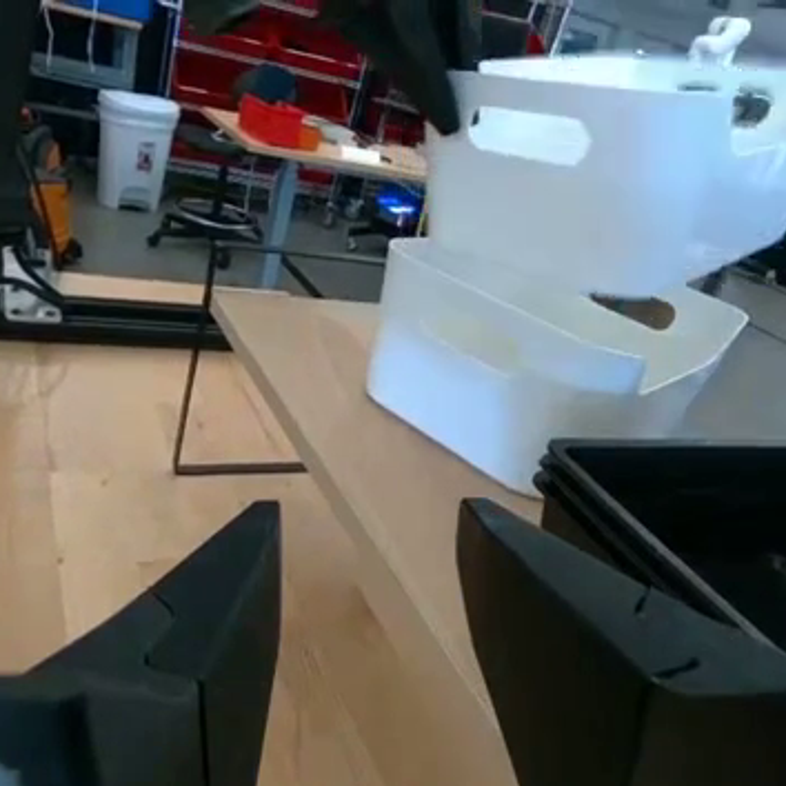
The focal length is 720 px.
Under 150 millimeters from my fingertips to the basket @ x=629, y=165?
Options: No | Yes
No
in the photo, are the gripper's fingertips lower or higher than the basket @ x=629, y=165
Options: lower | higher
lower
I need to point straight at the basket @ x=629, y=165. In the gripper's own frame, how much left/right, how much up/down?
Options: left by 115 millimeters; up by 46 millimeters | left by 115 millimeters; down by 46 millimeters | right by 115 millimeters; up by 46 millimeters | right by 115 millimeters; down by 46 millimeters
right by 115 millimeters; up by 46 millimeters
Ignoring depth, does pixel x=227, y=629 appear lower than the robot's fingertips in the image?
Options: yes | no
yes
